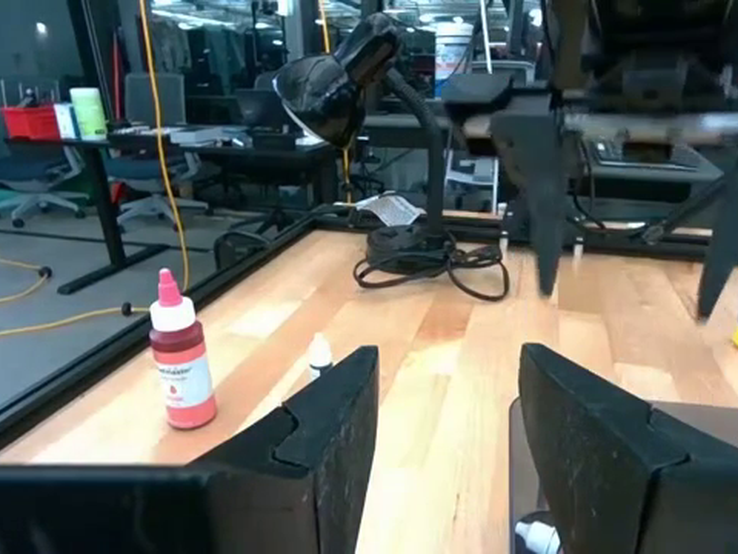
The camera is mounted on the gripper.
Measuring how far the small bottle @ [177, 343] is from the black lamp, with the tape's end hooked on the small bottle @ [177, 343], which way does the tape run across the photo: right or left?
Answer: right
If the small bottle @ [177, 343] drifted to the left in the image, would it gain clearance from the black lamp?
Answer: yes
A robot ignoring depth compares the image sizes of the small bottle @ [177, 343] and the black lamp. Would it underestimate or overestimate the true size of the small bottle @ [177, 343] relative to the black lamp?
Answer: overestimate
Rebuilding this photo as paper cutout layers, should the small bottle @ [177, 343] be placed in front of the black lamp?
Answer: yes
